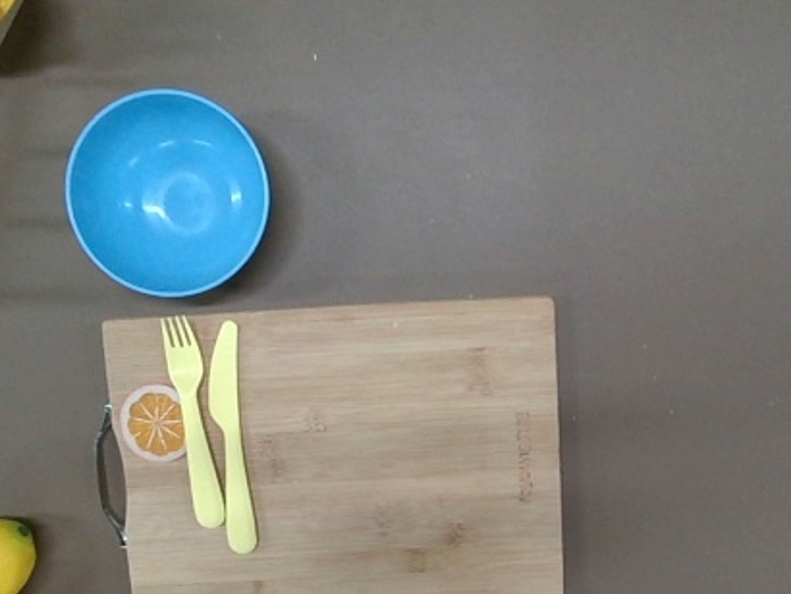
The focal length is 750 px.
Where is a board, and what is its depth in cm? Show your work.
Position in the image: (375, 471)
Endpoints: (122, 472), (558, 453)
Apparent size = √((558 - 122)² + (472 - 453)²) = 436 px
True size ≈ 32.4 cm
Depth = focal length · true size / apparent size = 750 · 32.4 / 436 = 55.7 cm
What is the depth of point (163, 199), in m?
0.531
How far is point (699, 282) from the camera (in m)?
0.552
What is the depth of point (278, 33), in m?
0.529
